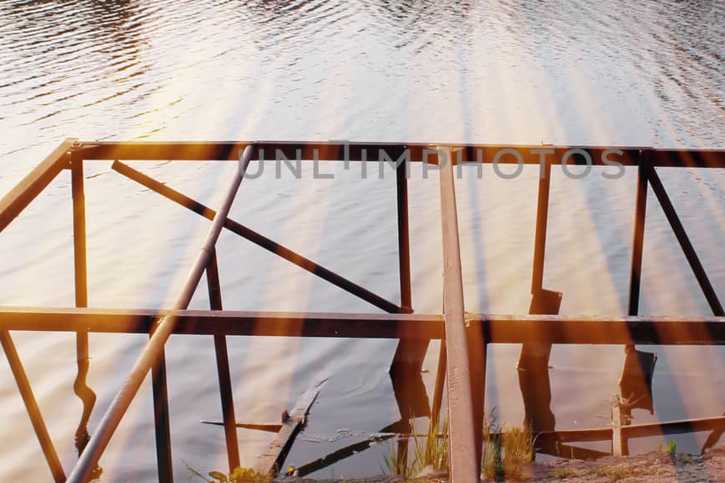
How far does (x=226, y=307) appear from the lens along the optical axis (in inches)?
549

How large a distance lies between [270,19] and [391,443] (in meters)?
23.9

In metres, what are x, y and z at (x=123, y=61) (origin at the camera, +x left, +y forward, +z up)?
(5.70, 26.33, 4.32)

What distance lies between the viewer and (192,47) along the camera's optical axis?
28239 millimetres

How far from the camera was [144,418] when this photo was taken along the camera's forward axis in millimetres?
10633

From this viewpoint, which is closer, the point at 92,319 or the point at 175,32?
the point at 92,319

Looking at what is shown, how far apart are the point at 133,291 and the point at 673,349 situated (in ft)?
21.4

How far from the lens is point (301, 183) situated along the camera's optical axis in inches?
702

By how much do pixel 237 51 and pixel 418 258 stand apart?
576 inches

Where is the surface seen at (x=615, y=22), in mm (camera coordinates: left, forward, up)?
(-7594, 32105, 6577)

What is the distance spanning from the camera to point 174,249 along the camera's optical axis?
1506 cm

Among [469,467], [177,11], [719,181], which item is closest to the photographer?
[469,467]

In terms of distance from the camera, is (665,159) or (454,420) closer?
(454,420)

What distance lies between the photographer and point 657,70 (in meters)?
25.9

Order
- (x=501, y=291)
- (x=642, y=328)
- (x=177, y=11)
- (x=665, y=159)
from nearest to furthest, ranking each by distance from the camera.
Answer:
(x=642, y=328), (x=665, y=159), (x=501, y=291), (x=177, y=11)

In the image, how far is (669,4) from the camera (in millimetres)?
35154

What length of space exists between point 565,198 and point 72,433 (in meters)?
9.21

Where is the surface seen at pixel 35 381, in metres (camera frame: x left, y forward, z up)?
(3.30, 11.43, -1.41)

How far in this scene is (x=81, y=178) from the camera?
10.6 meters

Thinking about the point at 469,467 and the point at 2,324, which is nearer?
the point at 469,467

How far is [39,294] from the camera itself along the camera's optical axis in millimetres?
13571

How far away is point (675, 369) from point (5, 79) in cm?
1741

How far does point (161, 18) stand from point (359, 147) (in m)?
22.7
